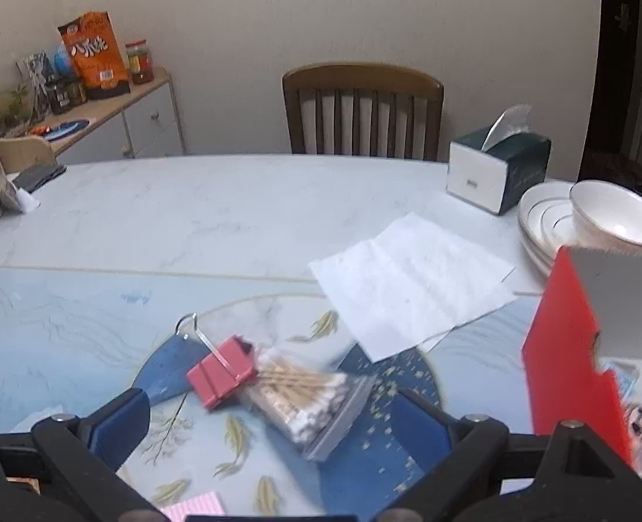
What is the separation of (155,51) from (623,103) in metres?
2.924

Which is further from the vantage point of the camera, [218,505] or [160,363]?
[160,363]

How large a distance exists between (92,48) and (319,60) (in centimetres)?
64.6

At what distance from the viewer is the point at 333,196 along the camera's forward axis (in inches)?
22.45

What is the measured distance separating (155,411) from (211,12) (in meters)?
1.181

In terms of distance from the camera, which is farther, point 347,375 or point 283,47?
point 283,47

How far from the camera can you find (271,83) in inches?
48.63

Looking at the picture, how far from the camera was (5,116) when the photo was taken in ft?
2.734

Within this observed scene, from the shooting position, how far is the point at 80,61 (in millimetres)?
1025

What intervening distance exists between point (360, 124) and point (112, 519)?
1294 millimetres

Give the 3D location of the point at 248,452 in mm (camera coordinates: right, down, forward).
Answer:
(-49, 133, 283)

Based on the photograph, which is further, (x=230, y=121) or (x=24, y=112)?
(x=230, y=121)

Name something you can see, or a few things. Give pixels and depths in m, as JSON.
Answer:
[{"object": "tissue box", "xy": [497, 173], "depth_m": 0.497}, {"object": "red box", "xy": [571, 362], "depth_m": 0.243}, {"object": "wooden chair", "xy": [364, 108], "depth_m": 1.239}, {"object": "white paper sheet", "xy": [411, 285], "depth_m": 0.418}, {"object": "bowl", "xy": [618, 220], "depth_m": 0.391}, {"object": "red binder clip", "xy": [223, 370], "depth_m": 0.304}]

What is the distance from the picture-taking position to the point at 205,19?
112.3cm

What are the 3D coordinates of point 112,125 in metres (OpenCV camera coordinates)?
(-0.500, -0.343, 0.955)

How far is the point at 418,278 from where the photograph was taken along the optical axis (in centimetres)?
42.6

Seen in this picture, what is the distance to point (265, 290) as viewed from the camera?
0.424m

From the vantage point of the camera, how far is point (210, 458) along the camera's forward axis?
0.909 ft
